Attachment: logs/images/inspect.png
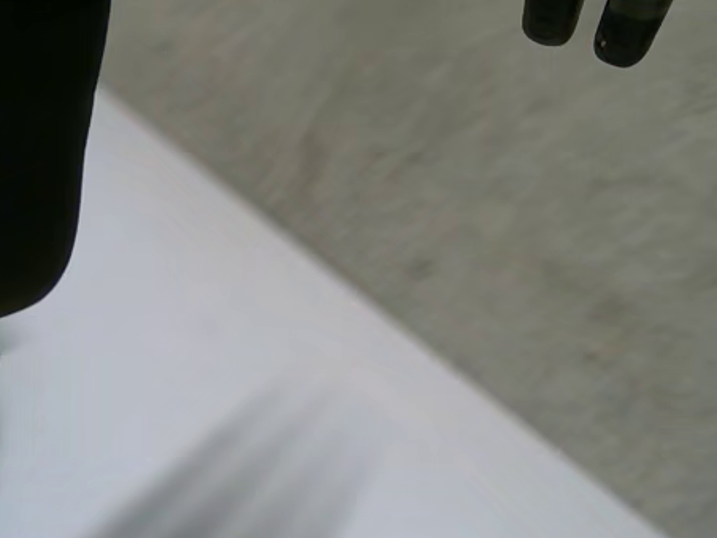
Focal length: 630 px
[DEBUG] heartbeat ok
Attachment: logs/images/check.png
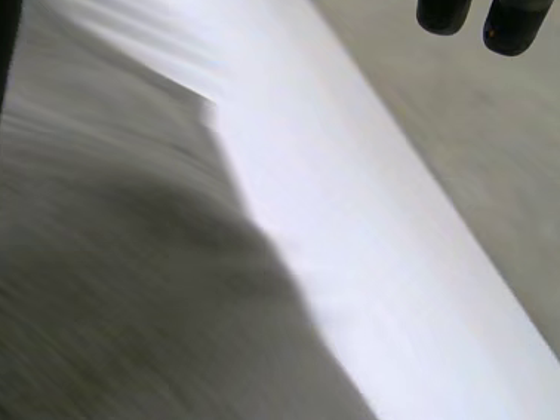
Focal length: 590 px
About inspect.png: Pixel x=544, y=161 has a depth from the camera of 64.9 centimeters.
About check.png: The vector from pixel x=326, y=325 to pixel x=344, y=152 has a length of 23.8 centimeters.
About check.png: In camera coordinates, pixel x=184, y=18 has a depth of 46.4 centimeters.
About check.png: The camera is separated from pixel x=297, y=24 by 71.0 centimeters.
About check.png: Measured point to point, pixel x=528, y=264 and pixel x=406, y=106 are 24.2 centimeters apart.
